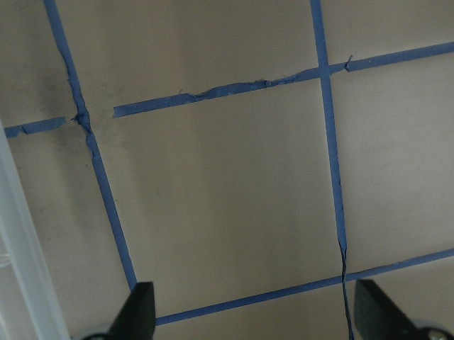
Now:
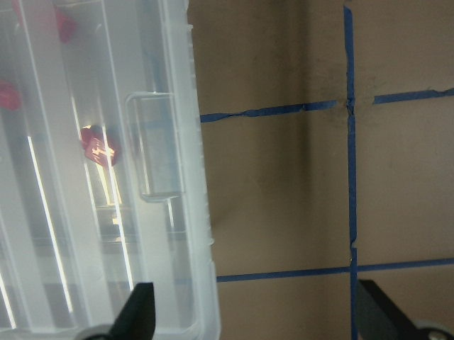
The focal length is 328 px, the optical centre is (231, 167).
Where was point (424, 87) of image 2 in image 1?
[175, 91]
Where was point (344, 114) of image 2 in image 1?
[79, 134]
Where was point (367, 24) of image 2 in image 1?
[79, 14]
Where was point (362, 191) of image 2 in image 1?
[129, 229]
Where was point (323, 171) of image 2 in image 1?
[71, 210]
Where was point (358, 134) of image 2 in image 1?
[105, 158]
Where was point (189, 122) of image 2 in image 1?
out of view
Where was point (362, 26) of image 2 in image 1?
[73, 17]
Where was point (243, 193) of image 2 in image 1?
out of view
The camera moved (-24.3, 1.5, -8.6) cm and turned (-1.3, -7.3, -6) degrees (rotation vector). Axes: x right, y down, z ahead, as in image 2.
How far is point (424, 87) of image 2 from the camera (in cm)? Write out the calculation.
Same point in image 1: (175, 91)
Lens distortion: small
Corrected for the turn = (175, 91) rotated by (1.3, 7.3, 6) degrees = (226, 81)
Disparity in x = 226 - 424 = -198 px
Pixels from centre = 226 - 231 = -5 px
Depth = (focal length × move right - pixels from centre × move ahead) / disparity = (328 × (-24.3) - (-5) × (-8.6)) / (-198) = (-7970.4 - 43) / (-198) = -8013.4 / (-198) = 40.5 cm
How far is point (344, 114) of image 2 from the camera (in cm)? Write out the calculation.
Same point in image 1: (79, 134)
Lens distortion: small
Corrected for the turn = (79, 134) rotated by (1.3, 7.3, 6) degrees = (131, 115)
Disparity in x = 131 - 344 = -213 px
Pixels from centre = 131 - 231 = -100 px
Depth = (focal length × move right - pixels from centre × move ahead) / disparity = (328 × (-24.3) - (-100) × (-8.6)) / (-213) = (-7970.4 - 860) / (-213) = -8830.4 / (-213) = 41.5 cm
